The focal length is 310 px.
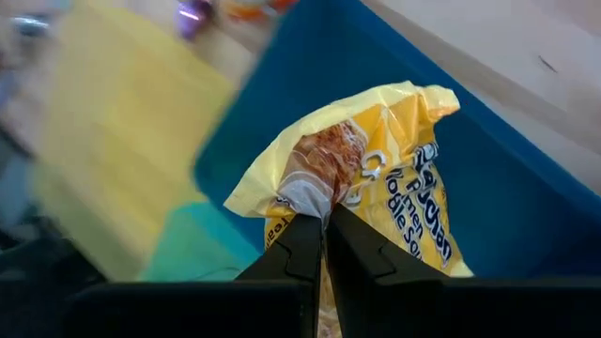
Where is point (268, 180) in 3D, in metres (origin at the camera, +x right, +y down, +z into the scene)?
(-0.010, 0.004, 0.097)

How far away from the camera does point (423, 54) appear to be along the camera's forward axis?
8.91 inches

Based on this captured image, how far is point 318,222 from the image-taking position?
0.092 m

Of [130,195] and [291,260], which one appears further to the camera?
[130,195]

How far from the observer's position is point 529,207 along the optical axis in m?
0.220

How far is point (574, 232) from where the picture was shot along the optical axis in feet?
0.694

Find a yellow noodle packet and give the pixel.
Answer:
(394,178)

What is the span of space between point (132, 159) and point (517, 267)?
1.361 ft

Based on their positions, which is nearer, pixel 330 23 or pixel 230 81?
pixel 330 23

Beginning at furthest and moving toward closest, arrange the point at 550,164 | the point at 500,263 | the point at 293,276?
the point at 500,263 > the point at 550,164 > the point at 293,276

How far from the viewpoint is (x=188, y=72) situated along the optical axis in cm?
31.9

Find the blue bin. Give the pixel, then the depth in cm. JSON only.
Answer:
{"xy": [508, 207], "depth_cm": 22.4}

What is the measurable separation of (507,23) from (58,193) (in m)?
0.594

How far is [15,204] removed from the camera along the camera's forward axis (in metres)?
0.530

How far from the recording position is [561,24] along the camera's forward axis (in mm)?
193

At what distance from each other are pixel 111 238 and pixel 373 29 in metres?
0.436

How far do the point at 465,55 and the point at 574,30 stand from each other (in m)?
0.061

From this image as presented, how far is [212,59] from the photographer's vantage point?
303 millimetres

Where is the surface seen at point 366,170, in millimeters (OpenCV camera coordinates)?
(24, 1, 108)
